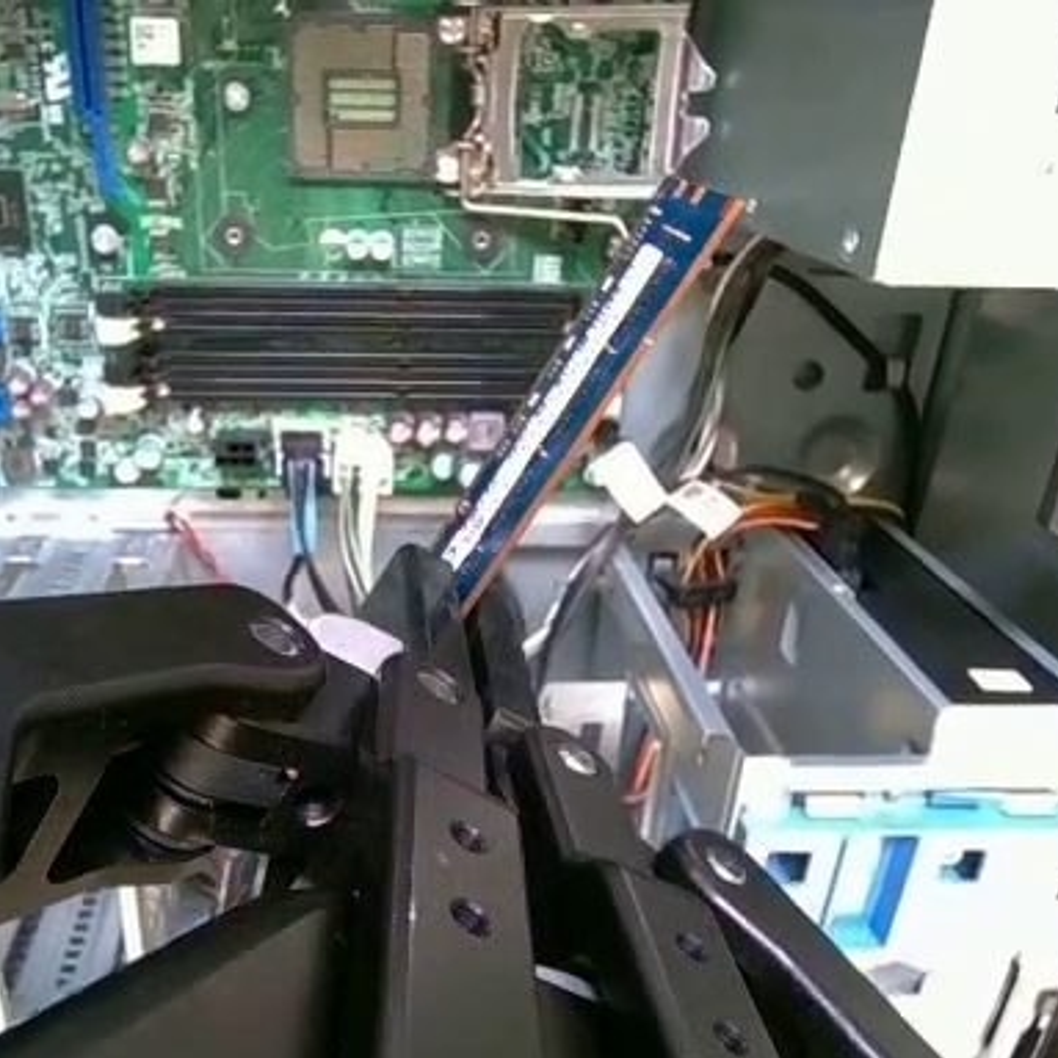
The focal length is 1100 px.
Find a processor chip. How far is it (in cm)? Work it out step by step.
Pixel: (357, 70)
Endpoints: (291, 99), (432, 99)
Size in the image = 432 − 291 = 141 px
True size ≈ 4.0 cm
Depth = focal length × true size ÷ size in the image = 1100 × 4.0 ÷ 141 = 31.2 cm
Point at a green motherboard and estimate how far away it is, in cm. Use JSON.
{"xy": [156, 241], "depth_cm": 32.8}
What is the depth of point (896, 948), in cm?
27.0
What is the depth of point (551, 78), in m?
0.312
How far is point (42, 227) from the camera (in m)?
0.325
